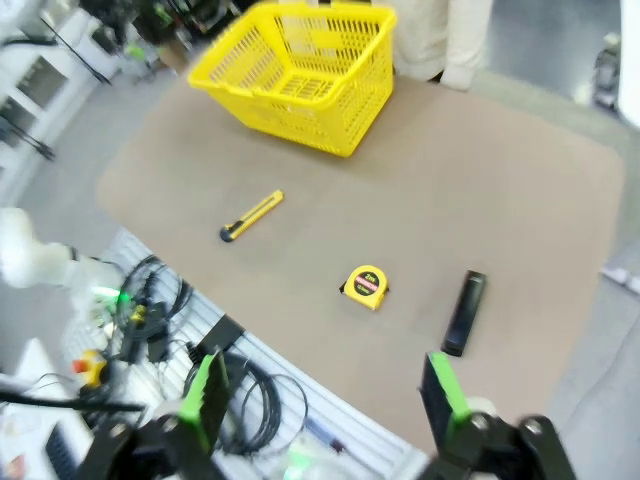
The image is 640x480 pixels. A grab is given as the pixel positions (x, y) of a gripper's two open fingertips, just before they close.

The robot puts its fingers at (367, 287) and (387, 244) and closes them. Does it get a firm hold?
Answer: No

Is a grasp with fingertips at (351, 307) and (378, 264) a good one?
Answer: Yes

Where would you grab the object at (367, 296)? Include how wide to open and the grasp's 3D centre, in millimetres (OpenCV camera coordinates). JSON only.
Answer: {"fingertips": [[353, 307], [377, 265]], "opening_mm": 75, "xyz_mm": [70, 59, 555]}

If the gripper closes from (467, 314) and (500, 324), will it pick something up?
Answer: No

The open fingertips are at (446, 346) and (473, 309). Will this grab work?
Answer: No

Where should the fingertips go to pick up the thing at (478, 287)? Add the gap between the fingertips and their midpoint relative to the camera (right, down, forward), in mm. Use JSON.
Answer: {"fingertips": [[448, 309], [481, 320]], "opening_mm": 51, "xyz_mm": [203, 94, 480]}

